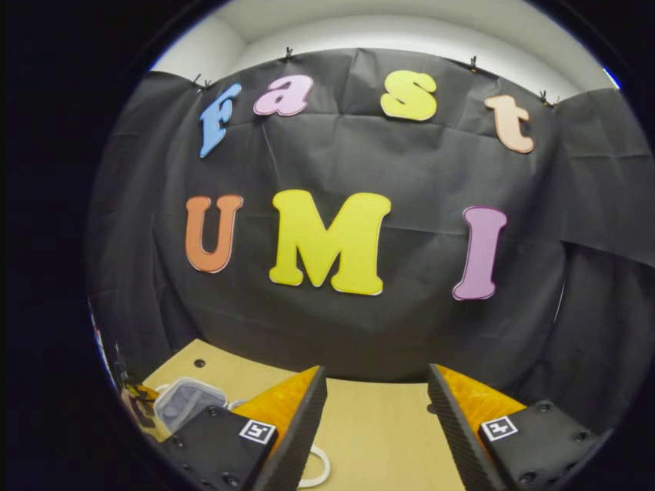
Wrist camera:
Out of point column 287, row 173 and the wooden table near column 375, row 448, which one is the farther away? point column 287, row 173
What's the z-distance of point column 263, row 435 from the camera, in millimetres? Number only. 64
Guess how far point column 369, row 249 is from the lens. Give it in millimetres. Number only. 715
